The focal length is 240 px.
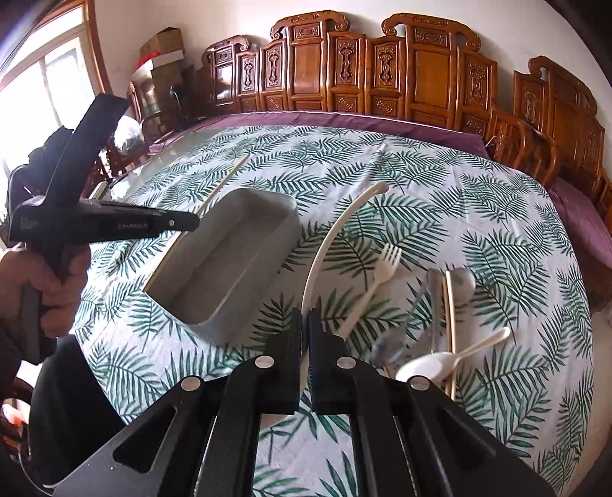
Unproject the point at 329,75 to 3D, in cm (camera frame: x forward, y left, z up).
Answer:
(103.4, -13.9, 103.7)

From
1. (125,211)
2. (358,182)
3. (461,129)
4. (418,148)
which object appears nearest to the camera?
(125,211)

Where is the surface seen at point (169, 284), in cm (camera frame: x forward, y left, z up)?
(27.2, 17.8, -3.5)

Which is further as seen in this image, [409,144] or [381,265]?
[409,144]

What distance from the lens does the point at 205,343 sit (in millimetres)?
242

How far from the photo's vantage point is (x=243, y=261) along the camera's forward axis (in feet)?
1.034

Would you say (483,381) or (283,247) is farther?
(283,247)

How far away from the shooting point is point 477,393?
0.531 feet

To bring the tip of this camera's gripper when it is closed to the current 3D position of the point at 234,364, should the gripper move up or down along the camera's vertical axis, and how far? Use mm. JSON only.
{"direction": "down", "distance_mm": 75}

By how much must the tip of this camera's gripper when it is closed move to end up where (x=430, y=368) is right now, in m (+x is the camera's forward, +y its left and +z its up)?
(0.049, -0.115, -0.066)

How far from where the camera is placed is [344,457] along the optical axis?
0.151 m

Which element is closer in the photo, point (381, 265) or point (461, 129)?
point (381, 265)

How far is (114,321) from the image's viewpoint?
0.878 ft

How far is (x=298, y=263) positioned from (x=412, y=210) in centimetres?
20.5

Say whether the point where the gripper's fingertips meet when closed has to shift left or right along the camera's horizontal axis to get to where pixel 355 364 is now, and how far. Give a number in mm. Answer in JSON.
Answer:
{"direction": "right", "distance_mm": 17}

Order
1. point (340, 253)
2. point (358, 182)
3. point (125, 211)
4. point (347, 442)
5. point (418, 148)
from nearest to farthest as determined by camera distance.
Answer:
point (125, 211) → point (347, 442) → point (340, 253) → point (358, 182) → point (418, 148)

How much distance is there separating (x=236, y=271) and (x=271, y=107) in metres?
1.439

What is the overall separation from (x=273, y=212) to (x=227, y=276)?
11.6 cm

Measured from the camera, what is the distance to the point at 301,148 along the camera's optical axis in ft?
1.775

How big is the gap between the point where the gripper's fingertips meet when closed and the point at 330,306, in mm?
132

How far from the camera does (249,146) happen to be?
1.985 ft

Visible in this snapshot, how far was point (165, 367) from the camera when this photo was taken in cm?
22.2

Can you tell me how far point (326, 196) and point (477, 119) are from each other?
1.079 m

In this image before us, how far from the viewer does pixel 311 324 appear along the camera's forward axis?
10.9 centimetres

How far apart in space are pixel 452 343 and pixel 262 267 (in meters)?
0.224

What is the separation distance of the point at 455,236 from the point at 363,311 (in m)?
0.192

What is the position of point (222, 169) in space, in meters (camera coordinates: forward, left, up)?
(0.523, 0.201, 0.216)
